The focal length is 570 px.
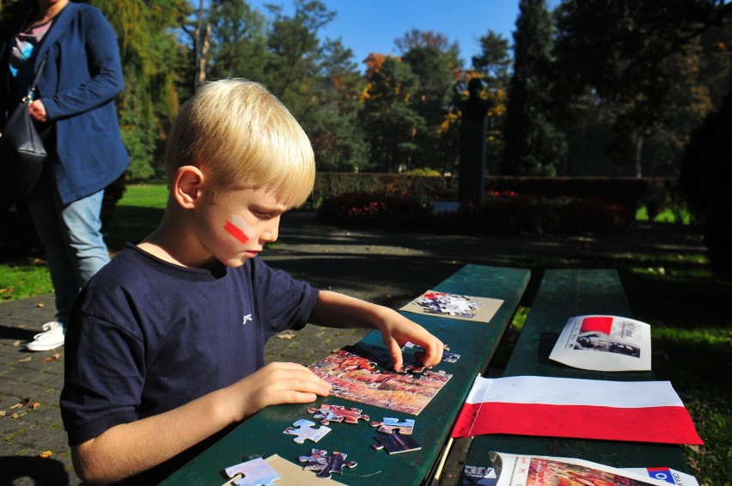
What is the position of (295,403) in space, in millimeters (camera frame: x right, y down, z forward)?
(-171, 394, 1391)

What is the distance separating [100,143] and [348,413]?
9.86ft

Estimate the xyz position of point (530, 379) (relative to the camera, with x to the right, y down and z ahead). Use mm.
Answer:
(521, 434, 1800)

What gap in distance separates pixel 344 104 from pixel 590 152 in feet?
84.5

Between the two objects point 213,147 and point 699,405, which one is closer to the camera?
point 213,147

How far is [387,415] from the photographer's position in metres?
1.36

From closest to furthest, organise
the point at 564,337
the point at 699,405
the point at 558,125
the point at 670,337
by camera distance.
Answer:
the point at 564,337 < the point at 699,405 < the point at 670,337 < the point at 558,125

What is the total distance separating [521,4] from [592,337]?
3556 cm

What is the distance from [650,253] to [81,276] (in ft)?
32.4

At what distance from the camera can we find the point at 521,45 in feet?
108

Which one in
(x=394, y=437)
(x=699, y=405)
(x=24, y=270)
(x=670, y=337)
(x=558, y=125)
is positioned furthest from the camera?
(x=558, y=125)

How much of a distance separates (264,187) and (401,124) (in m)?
51.8

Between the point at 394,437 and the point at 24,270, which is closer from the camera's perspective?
the point at 394,437

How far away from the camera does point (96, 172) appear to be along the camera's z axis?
11.7 feet

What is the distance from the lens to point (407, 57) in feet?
200

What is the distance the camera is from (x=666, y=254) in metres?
10.4

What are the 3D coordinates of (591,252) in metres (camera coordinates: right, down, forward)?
(4.15, 0.17, 10.45)

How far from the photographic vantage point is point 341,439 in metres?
1.23

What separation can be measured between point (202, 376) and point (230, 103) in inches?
28.8

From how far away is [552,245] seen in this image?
37.9ft

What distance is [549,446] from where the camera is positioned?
137cm

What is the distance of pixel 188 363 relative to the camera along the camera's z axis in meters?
1.50

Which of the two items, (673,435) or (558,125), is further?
(558,125)
